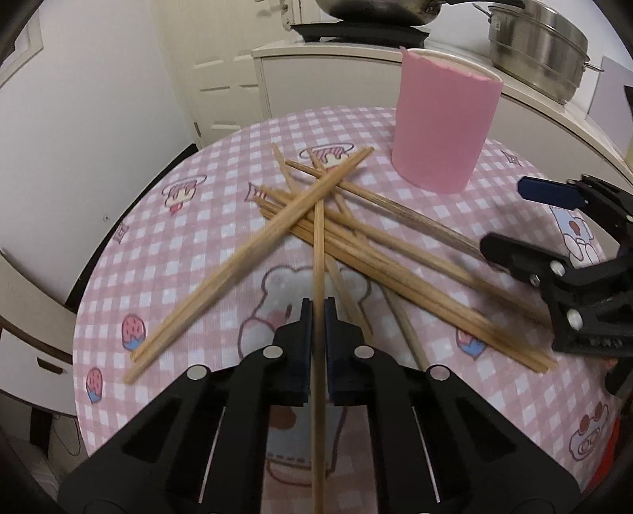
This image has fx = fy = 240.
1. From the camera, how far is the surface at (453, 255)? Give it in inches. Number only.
6.0
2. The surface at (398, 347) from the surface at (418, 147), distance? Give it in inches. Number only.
5.7
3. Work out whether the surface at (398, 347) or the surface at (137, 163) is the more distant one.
surface at (137, 163)
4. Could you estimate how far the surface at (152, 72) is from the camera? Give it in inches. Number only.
35.1
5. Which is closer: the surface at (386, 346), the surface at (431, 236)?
surface at (386, 346)
